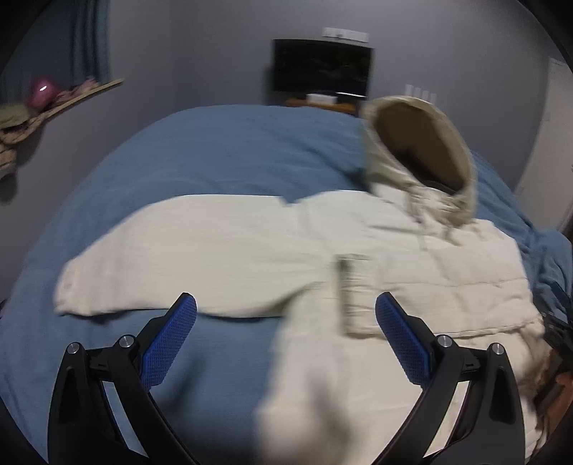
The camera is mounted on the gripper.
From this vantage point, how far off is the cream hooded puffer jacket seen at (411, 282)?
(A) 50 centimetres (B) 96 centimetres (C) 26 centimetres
C
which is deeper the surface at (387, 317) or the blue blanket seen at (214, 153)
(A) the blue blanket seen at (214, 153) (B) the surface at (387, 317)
A
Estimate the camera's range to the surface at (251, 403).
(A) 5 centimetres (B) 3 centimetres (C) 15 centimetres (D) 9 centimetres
C
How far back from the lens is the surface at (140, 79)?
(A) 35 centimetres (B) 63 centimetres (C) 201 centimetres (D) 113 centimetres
D
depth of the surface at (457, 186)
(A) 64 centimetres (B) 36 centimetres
B
